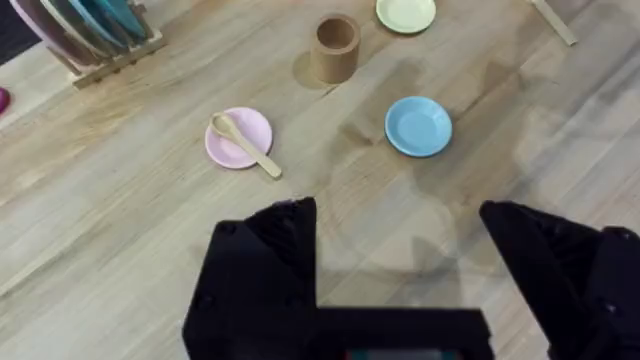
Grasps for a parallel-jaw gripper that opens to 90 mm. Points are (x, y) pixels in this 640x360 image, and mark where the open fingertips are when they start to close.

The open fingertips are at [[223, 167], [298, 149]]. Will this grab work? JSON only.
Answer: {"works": false, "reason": "finger_hits_object"}

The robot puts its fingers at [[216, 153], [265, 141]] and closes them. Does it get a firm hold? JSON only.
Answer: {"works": false, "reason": "too_narrow"}

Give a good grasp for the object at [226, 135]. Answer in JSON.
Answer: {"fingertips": [[204, 156], [278, 139]]}

